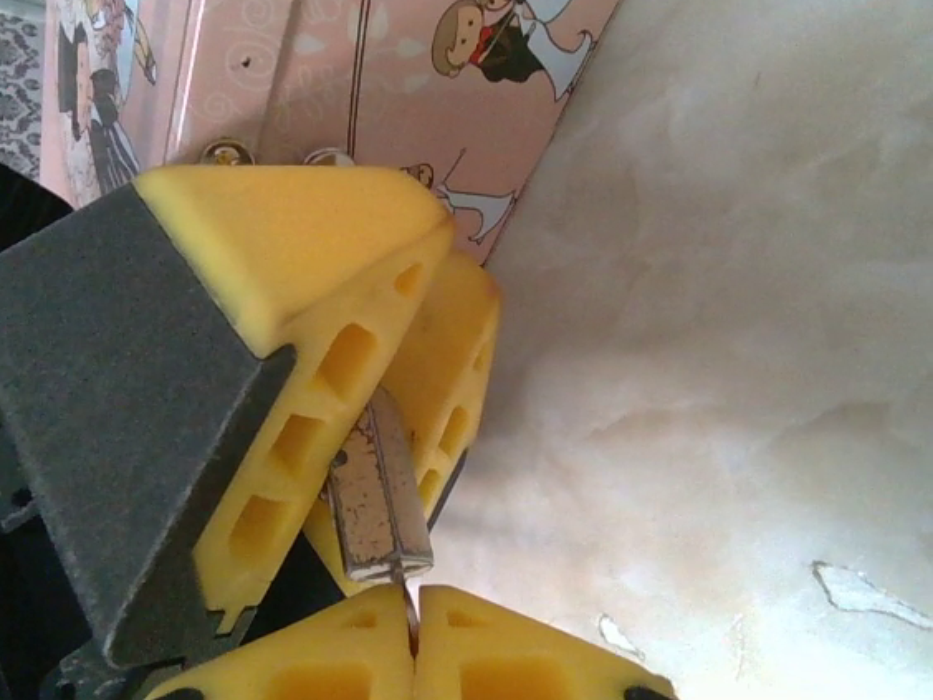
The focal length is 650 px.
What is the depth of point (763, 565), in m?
0.12
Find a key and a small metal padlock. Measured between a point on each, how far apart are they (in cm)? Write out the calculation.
Key: pixel (407, 598), depth ≈ 8.4 cm
Small metal padlock: pixel (376, 493), depth ≈ 9.4 cm
Offset across the image ≈ 1.3 cm
Depth offset = 9.4 − 8.4 = 1.0 cm
Straight-line distance = √(offset across the image² + depth offset²) = √(1.3² + 1.0²) = 1.6 cm
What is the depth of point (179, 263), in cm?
7.9
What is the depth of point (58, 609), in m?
0.09
